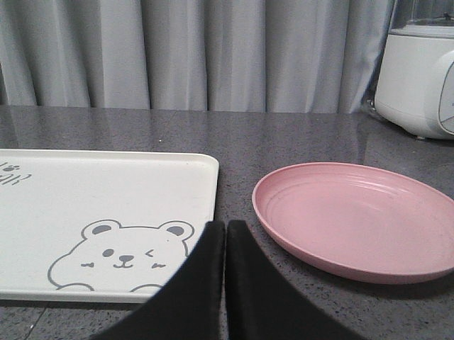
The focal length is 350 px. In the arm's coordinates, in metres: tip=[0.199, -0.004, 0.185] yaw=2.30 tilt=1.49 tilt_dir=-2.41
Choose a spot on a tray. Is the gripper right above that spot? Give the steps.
Tray: at (100, 226)
Spot straight below the gripper: below the picture
Offset right in the picture ≈ -0.117 m
Offset up in the picture ≈ 0.183 m
Picture right, in the arm's axes = (cos(yaw), sin(yaw)) = (cos(2.30), sin(2.30)) = (-0.666, 0.746)
Picture up, in the arm's axes = (-sin(yaw), cos(yaw)) = (-0.746, -0.666)
Move = offset right · picture right + offset up · picture up = -0.117 · (-0.666, 0.746) + 0.183 · (-0.746, -0.666) = (-0.059, -0.209) m
Target = tip + move = (0.199, -0.004) + (-0.059, -0.209) = (0.140, -0.213) m
Length of the move = √((-0.059)² + (-0.209)²) = 0.217 m
Lined up (within 0.02 m)? 0.217 ≥ 0.02, so no
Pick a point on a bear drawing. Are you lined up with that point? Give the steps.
Bear drawing: at (115, 258)
Spot straight below the gripper: below the picture
Offset right in the picture ≈ -0.090 m
Offset up in the picture ≈ 0.135 m
Picture right, in the arm's axes = (cos(yaw), sin(yaw)) = (cos(2.30), sin(2.30)) = (-0.666, 0.746)
Picture up, in the arm's axes = (-sin(yaw), cos(yaw)) = (-0.746, -0.666)
Move = offset right · picture right + offset up · picture up = -0.090 · (-0.666, 0.746) + 0.135 · (-0.746, -0.666) = (-0.041, -0.157) m
Target = tip + move = (0.199, -0.004) + (-0.041, -0.157) = (0.158, -0.161) m
Length of the move = √((-0.041)² + (-0.157)²) = 0.162 m
Lined up (within 0.02 m)? 0.162 ≥ 0.02, so no
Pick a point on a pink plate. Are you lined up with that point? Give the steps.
Pink plate: at (363, 223)
Spot straight below the gripper: below the picture
Offset right in the picture ≈ 0.138 m
Offset up in the picture ≈ 0.188 m
Picture right, in the arm's axes = (cos(yaw), sin(yaw)) = (cos(2.30), sin(2.30)) = (-0.666, 0.746)
Picture up, in the arm's axes = (-sin(yaw), cos(yaw)) = (-0.746, -0.666)
Move = offset right · picture right + offset up · picture up = 0.138 · (-0.666, 0.746) + 0.188 · (-0.746, -0.666) = (-0.232, -0.022) m
Target = tip + move = (0.199, -0.004) + (-0.232, -0.022) = (-0.033, -0.026) m
Length of the move = √((-0.232)² + (-0.022)²) = 0.233 m
Lined up (within 0.02 m)? 0.233 ≥ 0.02, so no
